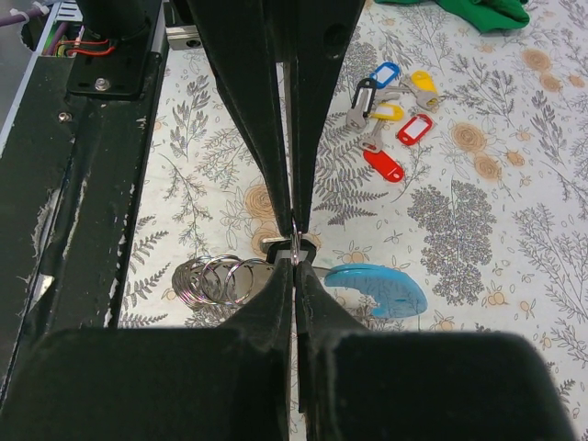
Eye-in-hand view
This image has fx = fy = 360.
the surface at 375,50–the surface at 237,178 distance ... 246 mm
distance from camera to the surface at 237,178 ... 343 mm
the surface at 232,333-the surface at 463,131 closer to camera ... the surface at 232,333
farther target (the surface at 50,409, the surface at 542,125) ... the surface at 542,125
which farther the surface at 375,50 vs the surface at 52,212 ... the surface at 375,50
